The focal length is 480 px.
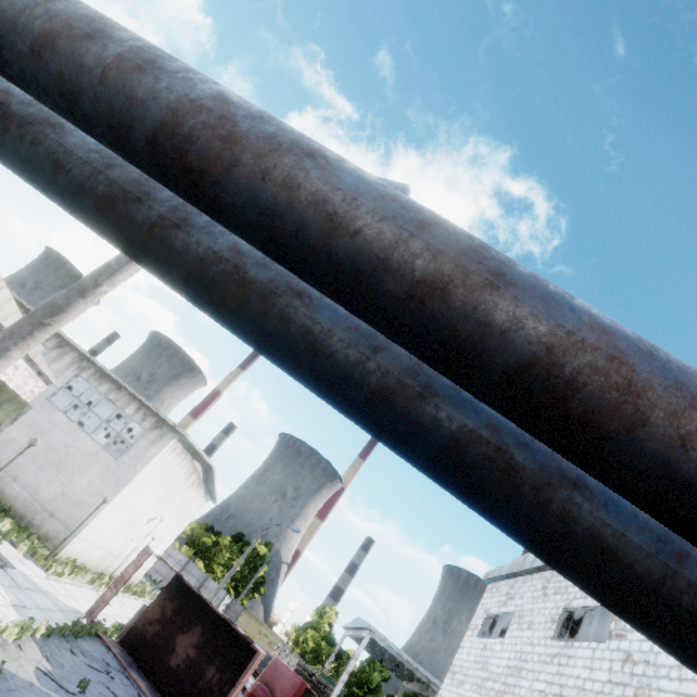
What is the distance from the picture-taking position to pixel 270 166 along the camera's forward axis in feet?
6.49

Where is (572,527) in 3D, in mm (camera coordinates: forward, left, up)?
(2482, -1156, -911)

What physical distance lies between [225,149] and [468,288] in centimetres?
119

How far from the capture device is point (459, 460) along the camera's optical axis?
2615mm

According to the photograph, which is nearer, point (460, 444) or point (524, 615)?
point (460, 444)

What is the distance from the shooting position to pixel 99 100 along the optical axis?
2192 mm

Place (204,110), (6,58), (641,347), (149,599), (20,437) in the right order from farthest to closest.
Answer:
(149,599) → (20,437) → (6,58) → (204,110) → (641,347)

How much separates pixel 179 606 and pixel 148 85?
2159cm

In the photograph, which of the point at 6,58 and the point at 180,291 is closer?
the point at 6,58

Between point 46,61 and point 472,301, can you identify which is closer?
point 472,301

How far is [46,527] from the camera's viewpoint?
24.1 m

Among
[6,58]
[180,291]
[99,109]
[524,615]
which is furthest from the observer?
[524,615]

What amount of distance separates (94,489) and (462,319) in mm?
27955

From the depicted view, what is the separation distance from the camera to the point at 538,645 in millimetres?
15603

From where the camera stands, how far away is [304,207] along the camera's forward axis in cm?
194

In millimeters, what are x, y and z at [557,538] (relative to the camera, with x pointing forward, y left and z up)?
(2509, -1089, -973)

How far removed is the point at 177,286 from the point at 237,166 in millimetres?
1323

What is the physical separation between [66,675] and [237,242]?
1503 cm

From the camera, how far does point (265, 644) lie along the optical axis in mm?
58584

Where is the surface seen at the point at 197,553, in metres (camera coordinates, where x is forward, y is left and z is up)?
(61.10, 18.60, -25.07)

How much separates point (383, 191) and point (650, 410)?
1.30 metres

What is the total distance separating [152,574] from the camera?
52.9 metres

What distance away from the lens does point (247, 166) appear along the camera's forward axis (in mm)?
1996
